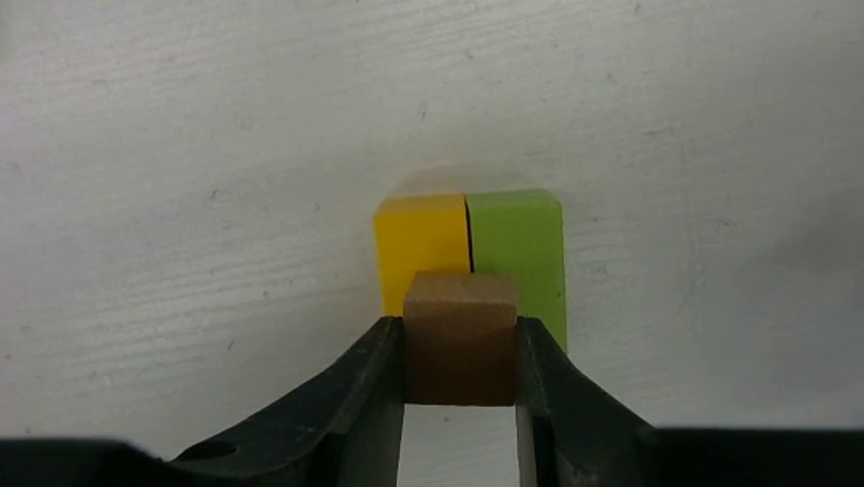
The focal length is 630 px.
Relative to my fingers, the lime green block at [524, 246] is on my right.
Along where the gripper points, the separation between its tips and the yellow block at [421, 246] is 3.0 cm.
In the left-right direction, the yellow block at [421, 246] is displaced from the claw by 0.9 cm to the left.
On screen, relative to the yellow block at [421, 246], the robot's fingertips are lower.
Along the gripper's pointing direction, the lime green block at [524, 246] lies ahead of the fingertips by 3.1 cm.
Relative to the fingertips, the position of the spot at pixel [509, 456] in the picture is lower.
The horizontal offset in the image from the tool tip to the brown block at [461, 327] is 0.2 cm to the right.
